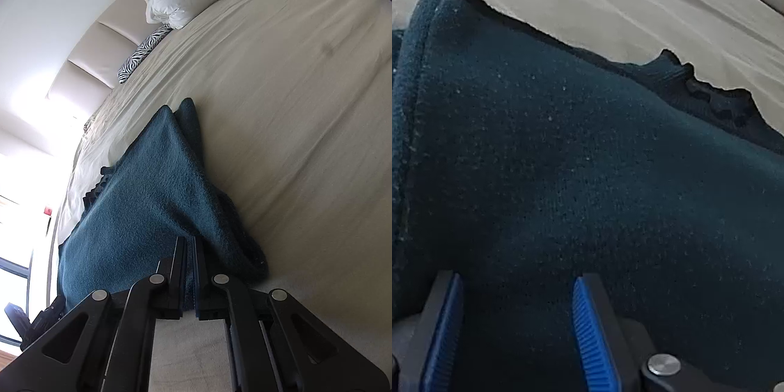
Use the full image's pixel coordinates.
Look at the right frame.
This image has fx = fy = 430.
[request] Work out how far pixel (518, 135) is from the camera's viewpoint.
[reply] ~0.163 m
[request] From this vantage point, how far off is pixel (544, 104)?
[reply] ~0.182 m
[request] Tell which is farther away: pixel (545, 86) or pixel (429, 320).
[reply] Pixel (545, 86)
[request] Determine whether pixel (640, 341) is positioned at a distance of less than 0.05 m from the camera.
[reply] No
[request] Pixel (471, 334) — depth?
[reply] ~0.116 m
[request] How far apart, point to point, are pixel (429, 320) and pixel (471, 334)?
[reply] ~0.030 m
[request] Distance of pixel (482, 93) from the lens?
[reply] ~0.163 m
